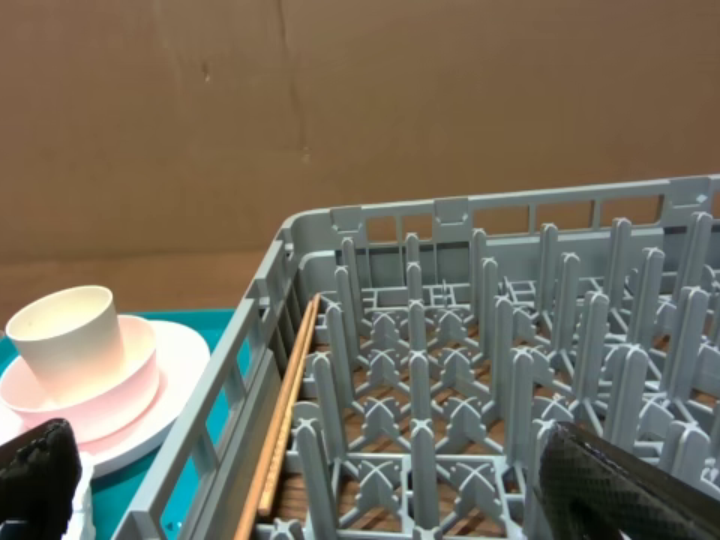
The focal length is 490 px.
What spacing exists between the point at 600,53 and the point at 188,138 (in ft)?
1.526

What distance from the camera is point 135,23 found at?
0.532m

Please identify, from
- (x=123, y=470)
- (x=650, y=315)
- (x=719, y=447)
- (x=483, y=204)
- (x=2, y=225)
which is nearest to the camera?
(x=719, y=447)

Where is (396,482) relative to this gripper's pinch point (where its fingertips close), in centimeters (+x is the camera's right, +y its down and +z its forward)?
(3.1, 8.8, 19.0)

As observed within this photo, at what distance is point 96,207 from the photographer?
650 millimetres

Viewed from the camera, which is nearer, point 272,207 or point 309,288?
point 309,288

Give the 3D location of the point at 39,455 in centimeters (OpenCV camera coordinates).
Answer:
(-5.5, 3.2, 7.7)

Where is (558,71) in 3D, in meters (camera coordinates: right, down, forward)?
(0.203, -0.206, 0.524)

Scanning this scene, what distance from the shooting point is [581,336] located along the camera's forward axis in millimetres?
324

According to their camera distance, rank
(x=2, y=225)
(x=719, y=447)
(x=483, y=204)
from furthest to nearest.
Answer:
(x=2, y=225) → (x=483, y=204) → (x=719, y=447)

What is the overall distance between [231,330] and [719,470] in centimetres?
27.4

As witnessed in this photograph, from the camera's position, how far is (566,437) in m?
0.092

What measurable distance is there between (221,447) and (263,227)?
1.357 feet

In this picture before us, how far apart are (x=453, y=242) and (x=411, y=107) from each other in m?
0.184

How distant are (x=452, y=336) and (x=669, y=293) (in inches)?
7.39

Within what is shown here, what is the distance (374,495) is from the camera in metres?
0.277

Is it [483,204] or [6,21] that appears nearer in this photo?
[483,204]

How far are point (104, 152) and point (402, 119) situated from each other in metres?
0.390

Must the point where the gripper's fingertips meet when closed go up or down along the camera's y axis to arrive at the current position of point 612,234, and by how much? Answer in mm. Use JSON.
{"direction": "up", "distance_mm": 62}

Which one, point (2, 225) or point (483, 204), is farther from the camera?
point (2, 225)

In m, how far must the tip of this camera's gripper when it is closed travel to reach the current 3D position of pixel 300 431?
0.134

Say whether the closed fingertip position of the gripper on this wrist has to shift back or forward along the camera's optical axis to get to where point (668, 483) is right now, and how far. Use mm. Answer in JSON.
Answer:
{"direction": "back", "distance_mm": 22}

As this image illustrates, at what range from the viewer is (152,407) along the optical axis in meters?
0.350

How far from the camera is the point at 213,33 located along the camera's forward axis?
0.531 m

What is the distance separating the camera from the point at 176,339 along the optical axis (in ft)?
1.377

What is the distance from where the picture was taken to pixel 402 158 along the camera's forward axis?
0.577 m

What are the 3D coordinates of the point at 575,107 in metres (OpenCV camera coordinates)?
(0.225, -0.172, 0.538)
